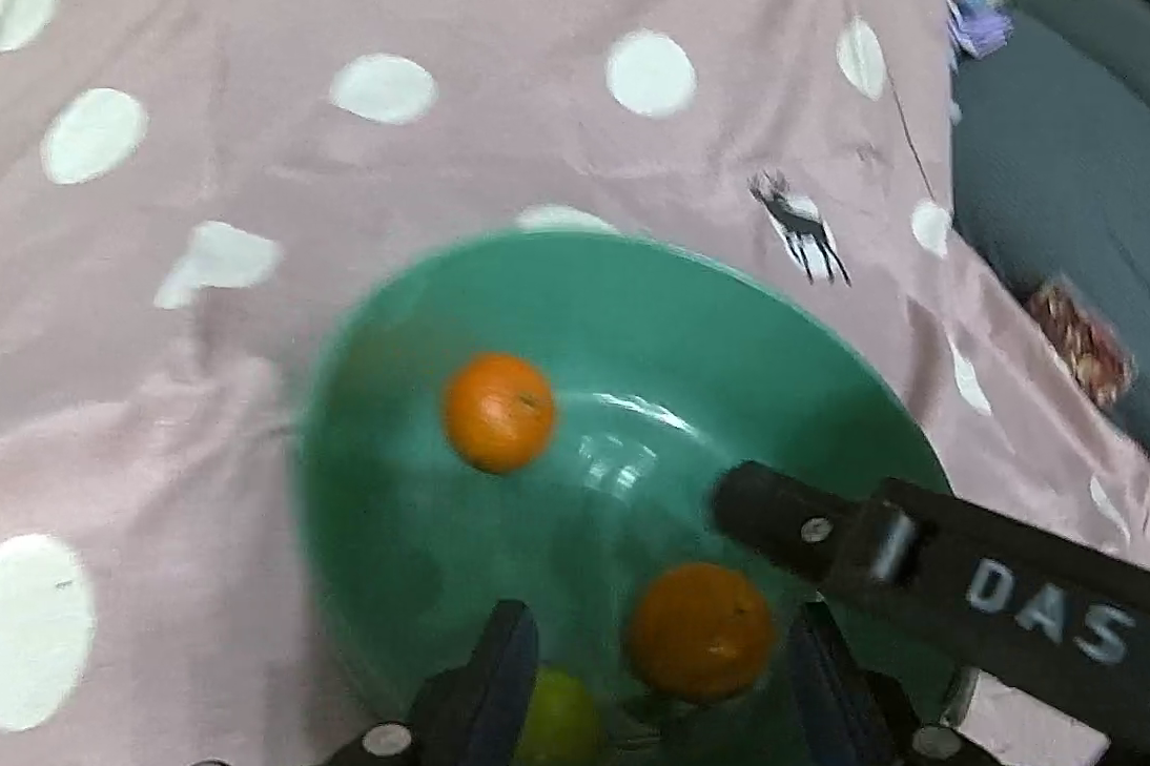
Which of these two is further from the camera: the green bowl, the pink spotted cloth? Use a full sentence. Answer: Between the green bowl and the pink spotted cloth, the greater distance from the camera belongs to the pink spotted cloth.
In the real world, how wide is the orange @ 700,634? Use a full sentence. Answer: The breadth of the orange @ 700,634 is about 0.044 meters.
